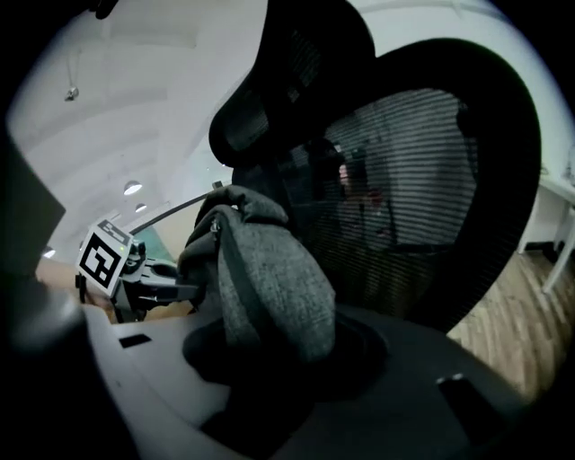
What's the z-distance of the point at (x=177, y=147) from the camera?
=> 2239 mm
From where this photo was taken, how far away is the point at (x=179, y=148)?
=> 2247 mm
Check which of the point at (x=191, y=217) and the point at (x=243, y=140) is farther from the camera.
=> the point at (x=191, y=217)
What's the camera's distance to the point at (x=225, y=123)?
=> 235 mm
How far is the point at (x=177, y=147) located from the point at (x=201, y=145)?
=> 572 mm
Estimate the camera's range to the point at (x=201, y=145).
=> 2601 mm
What depth would a depth sensor at the camera report for the point at (x=181, y=237)?
=> 730 mm
Estimate the distance that separates the point at (x=181, y=237) and the point at (x=225, y=123).
=> 779 mm
